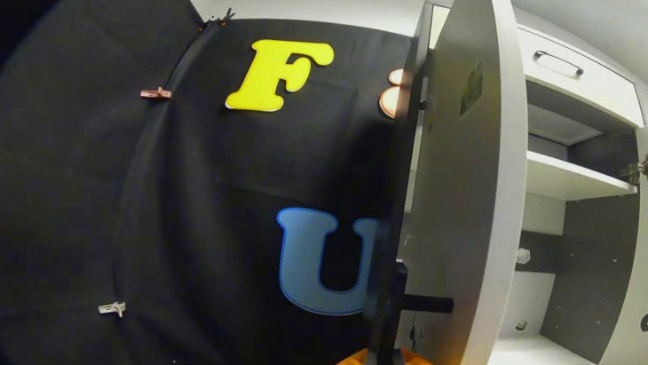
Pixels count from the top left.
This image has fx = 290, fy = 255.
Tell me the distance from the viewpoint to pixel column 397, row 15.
About 26.9 centimetres.
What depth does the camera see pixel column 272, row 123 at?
Estimated at 24.9 centimetres.
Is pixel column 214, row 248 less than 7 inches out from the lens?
No
